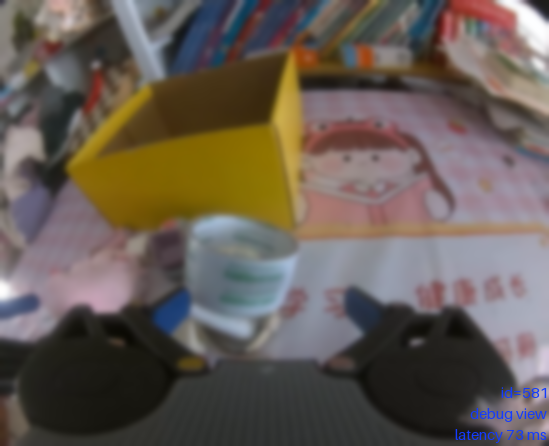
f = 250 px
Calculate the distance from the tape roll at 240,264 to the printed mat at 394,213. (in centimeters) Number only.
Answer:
17.6
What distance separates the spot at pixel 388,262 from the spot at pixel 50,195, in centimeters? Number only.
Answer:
58.8
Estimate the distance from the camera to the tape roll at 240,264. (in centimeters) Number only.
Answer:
14.9
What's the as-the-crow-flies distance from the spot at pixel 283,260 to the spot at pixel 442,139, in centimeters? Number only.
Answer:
32.0
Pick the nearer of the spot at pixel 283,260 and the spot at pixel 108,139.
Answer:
spot at pixel 283,260
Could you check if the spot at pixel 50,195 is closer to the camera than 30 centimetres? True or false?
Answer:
False
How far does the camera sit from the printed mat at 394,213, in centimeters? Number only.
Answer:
23.9
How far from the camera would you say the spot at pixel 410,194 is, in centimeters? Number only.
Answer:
24.9
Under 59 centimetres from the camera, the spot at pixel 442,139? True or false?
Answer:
True
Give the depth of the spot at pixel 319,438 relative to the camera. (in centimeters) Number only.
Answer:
3.4
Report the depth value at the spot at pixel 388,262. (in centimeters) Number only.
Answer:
20.9
